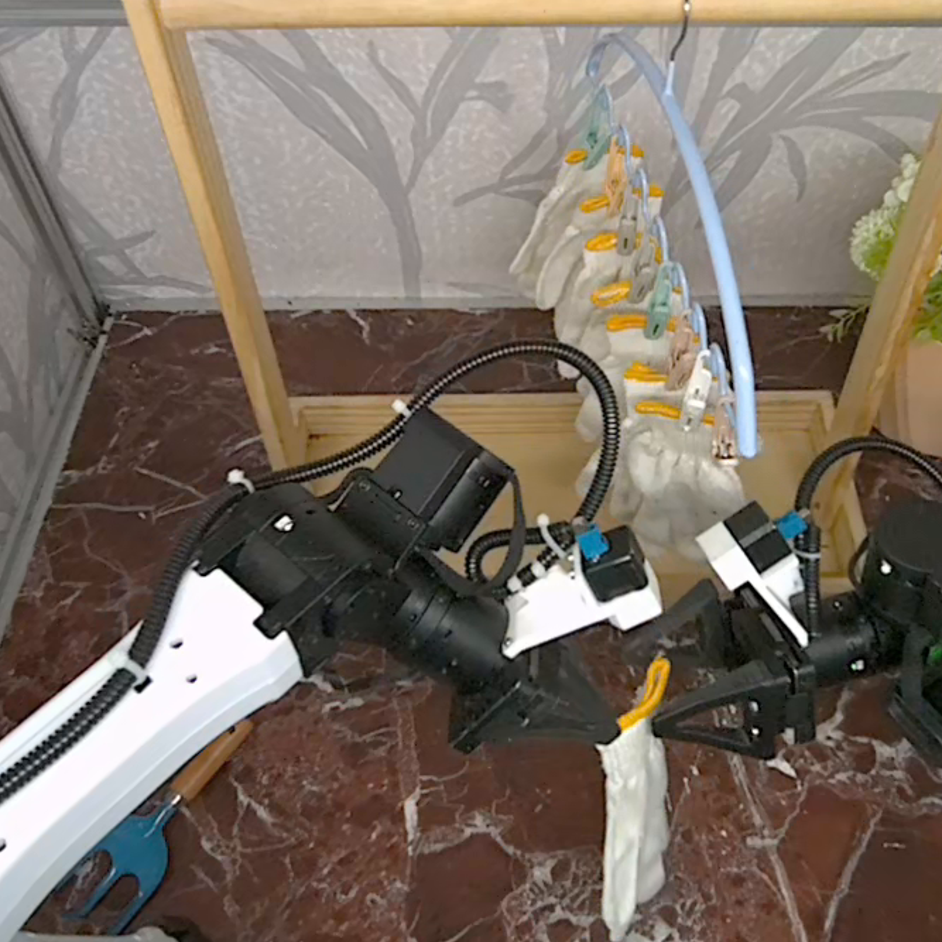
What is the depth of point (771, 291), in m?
1.262
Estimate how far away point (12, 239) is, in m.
1.113
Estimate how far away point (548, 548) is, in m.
0.576
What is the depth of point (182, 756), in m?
0.471
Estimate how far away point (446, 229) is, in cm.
119.4
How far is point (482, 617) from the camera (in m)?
0.591
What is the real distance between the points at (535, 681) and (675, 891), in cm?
36.5
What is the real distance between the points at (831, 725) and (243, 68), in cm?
83.4
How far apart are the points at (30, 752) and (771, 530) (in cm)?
40.5
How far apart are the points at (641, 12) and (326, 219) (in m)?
0.640
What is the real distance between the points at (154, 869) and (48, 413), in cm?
57.3
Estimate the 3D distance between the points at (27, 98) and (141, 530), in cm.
45.0
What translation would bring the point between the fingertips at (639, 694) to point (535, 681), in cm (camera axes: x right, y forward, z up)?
-6.6, -10.1, 3.6
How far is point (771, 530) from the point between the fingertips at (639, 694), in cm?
14.2
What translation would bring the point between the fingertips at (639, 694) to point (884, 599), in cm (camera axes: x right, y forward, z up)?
15.0, -2.3, 6.5
